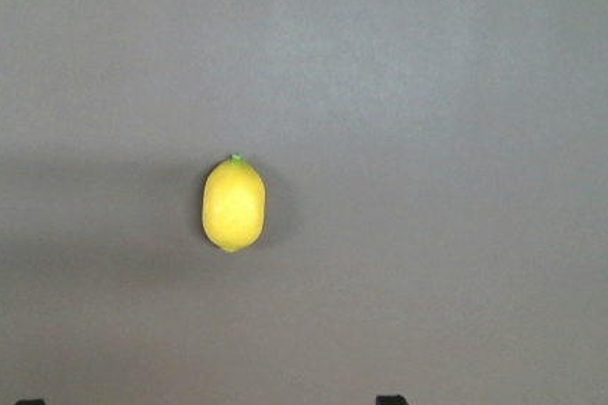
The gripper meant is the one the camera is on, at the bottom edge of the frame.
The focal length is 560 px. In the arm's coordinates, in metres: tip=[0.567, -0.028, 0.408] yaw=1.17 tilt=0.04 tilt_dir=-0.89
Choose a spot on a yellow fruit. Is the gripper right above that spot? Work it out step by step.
Yellow fruit: at (235, 190)
Where the gripper would land: (241, 208)
Error right in the picture ≈ -0.005 m
Error up in the picture ≈ 0.015 m
Picture right, in the arm's axes = (cos(yaw), sin(yaw)) = (cos(1.17), sin(1.17)) = (0.390, 0.921)
Picture up, in the arm's axes = (-sin(yaw), cos(yaw)) = (-0.921, 0.390)
Move = error right × picture right + error up × picture up = -0.005 × (0.390, 0.921) + 0.015 × (-0.921, 0.390) = (-0.016, 0.001) m
Goal = tip + move = (0.567, -0.028) + (-0.016, 0.001) = (0.551, -0.027) m
Length of the move = √((-0.016)² + 0.001²) = 0.016 m
Lined up (within 0.02 m)? 0.016 < 0.02, so yes
